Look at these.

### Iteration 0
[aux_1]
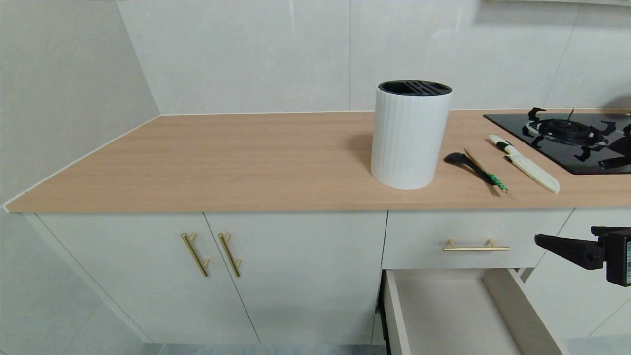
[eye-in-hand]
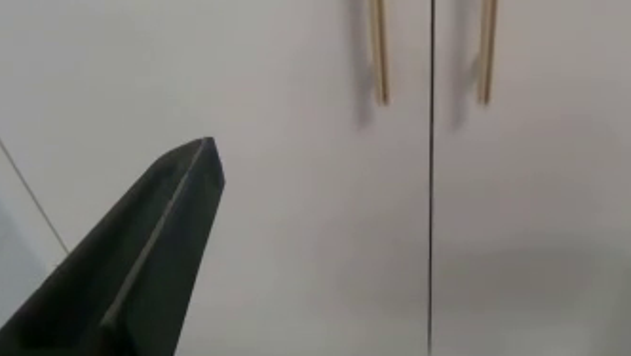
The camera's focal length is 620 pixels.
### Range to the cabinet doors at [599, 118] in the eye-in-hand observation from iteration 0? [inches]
18.8

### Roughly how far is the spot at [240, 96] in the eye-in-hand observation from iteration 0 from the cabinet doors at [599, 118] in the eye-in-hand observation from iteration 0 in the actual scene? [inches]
11.5


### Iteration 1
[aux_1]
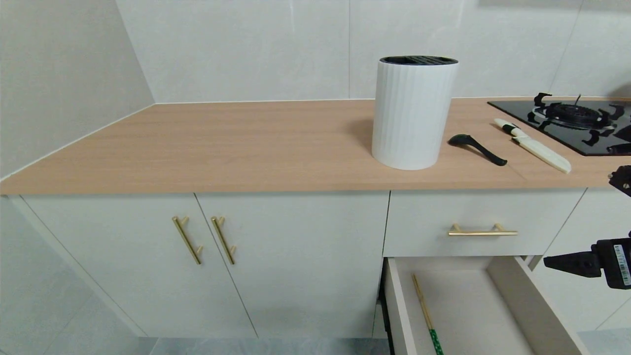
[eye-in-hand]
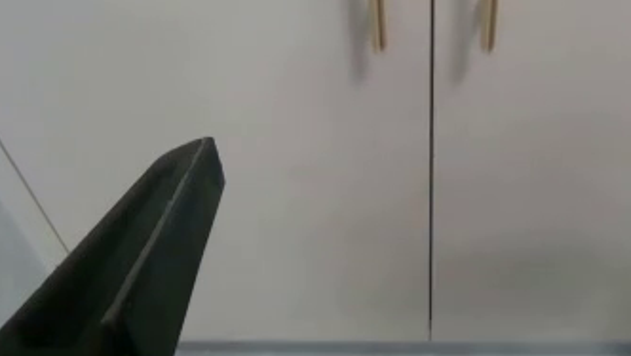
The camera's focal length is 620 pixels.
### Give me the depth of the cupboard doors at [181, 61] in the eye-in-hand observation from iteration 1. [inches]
19.4

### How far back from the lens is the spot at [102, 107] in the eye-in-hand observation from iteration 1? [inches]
21.1

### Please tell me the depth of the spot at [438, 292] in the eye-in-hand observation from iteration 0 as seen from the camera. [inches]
26.2

